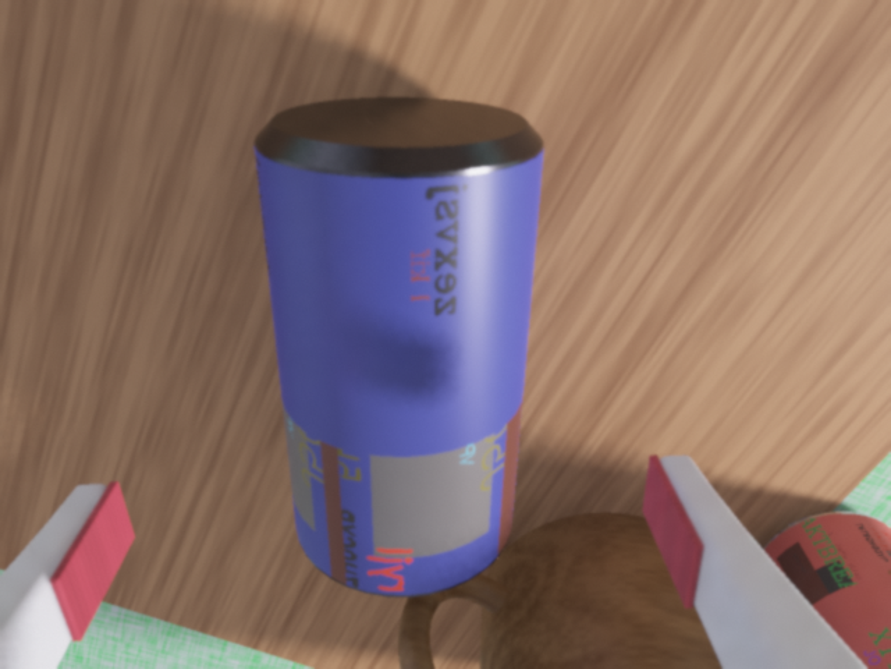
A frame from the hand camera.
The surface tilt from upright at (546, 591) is 4°.
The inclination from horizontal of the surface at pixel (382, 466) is 5°.
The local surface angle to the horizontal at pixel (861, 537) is 90°.
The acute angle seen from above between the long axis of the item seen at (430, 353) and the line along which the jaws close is 87°.
